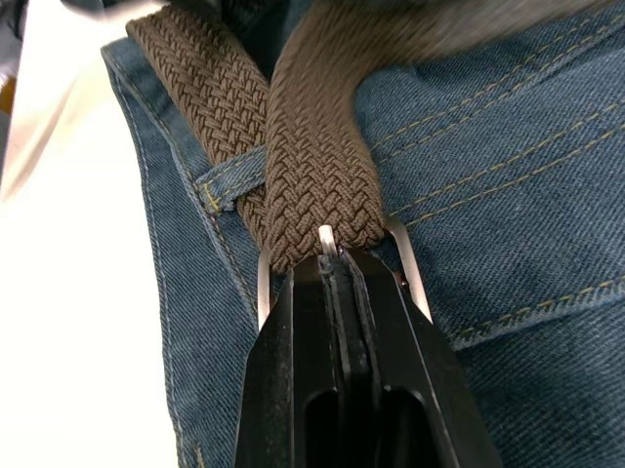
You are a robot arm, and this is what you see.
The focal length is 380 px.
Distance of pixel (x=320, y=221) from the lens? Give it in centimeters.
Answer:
10 cm.
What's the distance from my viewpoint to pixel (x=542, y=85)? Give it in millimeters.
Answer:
109 mm.
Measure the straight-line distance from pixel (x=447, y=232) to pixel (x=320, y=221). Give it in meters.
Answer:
0.03 m.
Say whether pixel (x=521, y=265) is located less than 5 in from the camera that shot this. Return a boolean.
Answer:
True
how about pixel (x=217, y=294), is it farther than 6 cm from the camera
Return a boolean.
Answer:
True
